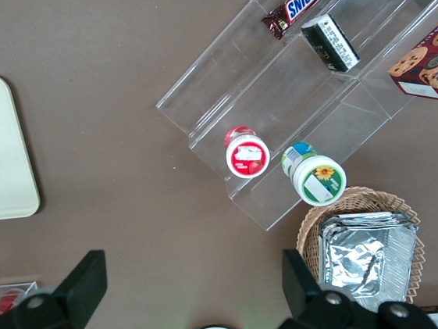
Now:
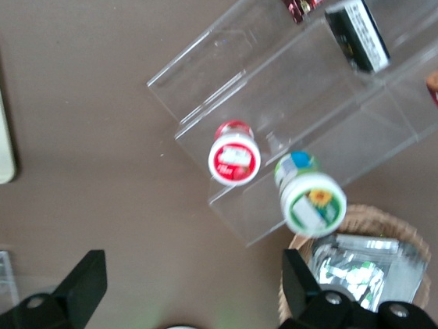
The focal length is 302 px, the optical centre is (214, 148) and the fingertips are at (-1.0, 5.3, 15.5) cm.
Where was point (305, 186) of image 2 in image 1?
[311, 166]
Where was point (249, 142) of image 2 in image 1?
[258, 140]
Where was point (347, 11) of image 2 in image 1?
[320, 26]
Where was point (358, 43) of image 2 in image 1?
[333, 50]
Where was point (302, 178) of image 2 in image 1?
[307, 161]
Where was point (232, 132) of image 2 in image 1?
[241, 135]
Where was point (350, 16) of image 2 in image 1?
[323, 30]
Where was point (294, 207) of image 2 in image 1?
[305, 184]
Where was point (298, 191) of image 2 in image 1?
[307, 171]
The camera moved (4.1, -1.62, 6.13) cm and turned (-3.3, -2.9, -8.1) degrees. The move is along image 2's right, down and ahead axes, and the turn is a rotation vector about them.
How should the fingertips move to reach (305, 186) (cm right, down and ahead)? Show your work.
Match in image 1: (311, 166)
Lens distortion: small
With the camera's turn undone = (311, 166) rotated by (3.3, 2.9, 8.1) degrees = (325, 164)
Parallax in y = 164 − 186 = -22 px
Pixels from centre = 164 − 148 = 16 px
Depth = (focal length × move down − pixels from centre × move ahead) ÷ parallax = (302 × (-1.62) − 16 × 6.13) ÷ (-22) = (-489.24 − 98.08) ÷ (-22) = -587.32 ÷ (-22) = 26.7 cm
Right of the camera = (x − centre x) × depth ÷ focal length = (305 − 214) × 26.7 ÷ 302 = 8.0 cm
Down from the camera = (y − centre y) × depth ÷ focal length = (186 − 148) × 26.7 ÷ 302 = 3.4 cm
Offset = (right, down, depth) − fingertips = (8.0, 3.4, 26.7) − (-1.0, 5.3, 15.5) = (9.0, -1.9, 11.2) cm
Is that point where the fingertips would close? no
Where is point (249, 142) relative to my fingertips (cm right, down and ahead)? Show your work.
Match in image 1: (258, 140)
Lens distortion: small
With the camera's turn undone = (258, 140) rotated by (3.3, 2.9, 8.1) degrees = (276, 130)
Parallax in x = 276 − 249 = 27 px
Pixels from centre = 276 − 214 = 62 px
Depth = (focal length × move right − pixels from centre × move ahead) ÷ parallax = (302 × 4.1 − 62 × 6.13) ÷ 27 = (1238.2 − 380.06) ÷ 27 = 858.14 ÷ 27 = 31.8 cm
Right of the camera = (x − centre x) × depth ÷ focal length = (249 − 214) × 31.8 ÷ 302 = 3.7 cm
Down from the camera = (y − centre y) × depth ÷ focal length = (142 − 148) × 31.8 ÷ 302 = -0.6 cm
Offset = (right, down, depth) − fingertips = (3.7, -0.6, 31.8) − (-1.0, 5.3, 15.5) = (4.7, -5.9, 16.3) cm
Is that point where the fingertips would close? no
